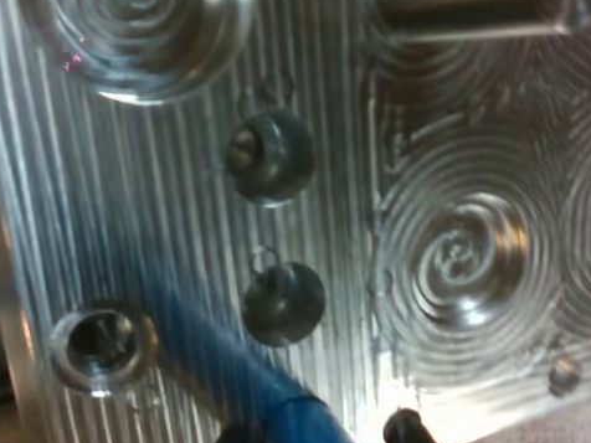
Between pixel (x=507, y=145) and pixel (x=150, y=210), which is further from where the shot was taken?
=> pixel (x=507, y=145)
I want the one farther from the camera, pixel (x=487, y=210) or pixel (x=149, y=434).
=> pixel (x=487, y=210)
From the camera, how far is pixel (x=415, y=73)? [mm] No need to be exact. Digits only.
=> 155
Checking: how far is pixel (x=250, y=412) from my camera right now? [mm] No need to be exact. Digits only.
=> 156
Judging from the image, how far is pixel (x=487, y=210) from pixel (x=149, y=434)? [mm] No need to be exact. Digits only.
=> 87
